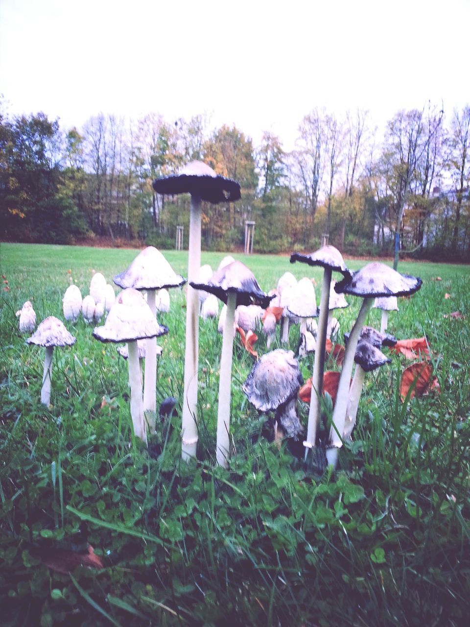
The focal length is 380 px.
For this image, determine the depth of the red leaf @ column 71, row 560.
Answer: ~259 millimetres
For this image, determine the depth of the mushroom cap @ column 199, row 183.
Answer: ~290 millimetres
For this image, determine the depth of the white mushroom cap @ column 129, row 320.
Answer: ~297 millimetres
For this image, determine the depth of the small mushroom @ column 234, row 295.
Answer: ~291 millimetres
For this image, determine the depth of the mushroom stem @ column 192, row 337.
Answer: ~325 millimetres
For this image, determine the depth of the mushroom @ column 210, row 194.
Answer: ~330 millimetres
